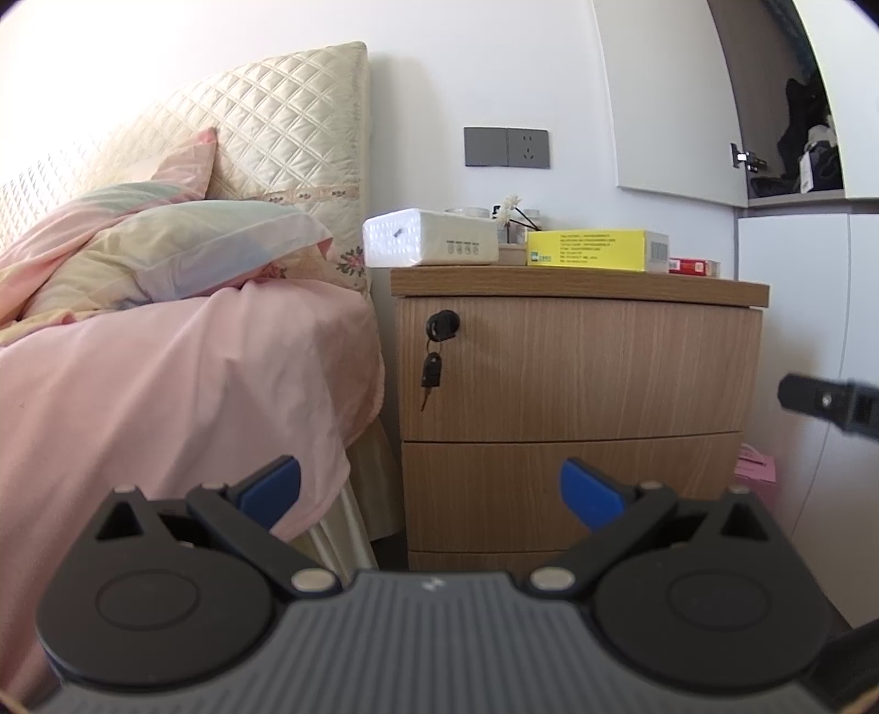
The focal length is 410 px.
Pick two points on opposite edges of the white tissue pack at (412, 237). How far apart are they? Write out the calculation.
True size ~ 16.1 cm
Edge pixels: (363, 239), (496, 234)
Size in the image = sqrt((496 - 363)**2 + (239 - 234)**2) = 133 px
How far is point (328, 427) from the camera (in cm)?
36.1
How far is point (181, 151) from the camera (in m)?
0.607
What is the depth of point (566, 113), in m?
0.700
